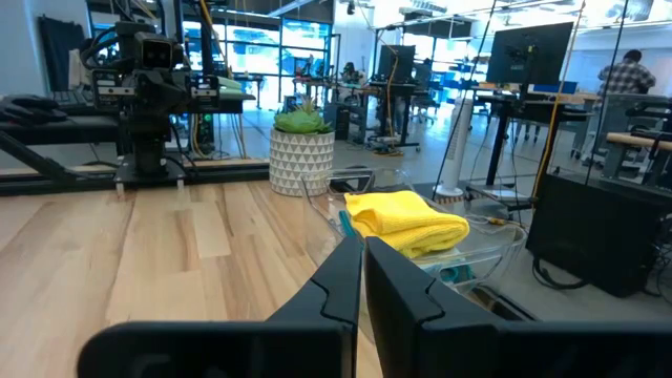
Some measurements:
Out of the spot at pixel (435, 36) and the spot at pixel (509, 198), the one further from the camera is the spot at pixel (435, 36).
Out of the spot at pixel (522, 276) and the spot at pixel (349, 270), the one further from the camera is the spot at pixel (522, 276).
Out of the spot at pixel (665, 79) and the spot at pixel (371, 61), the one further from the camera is the spot at pixel (371, 61).
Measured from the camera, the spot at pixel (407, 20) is 5.12 metres away.
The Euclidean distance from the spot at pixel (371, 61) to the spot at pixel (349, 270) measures 5.68 metres.
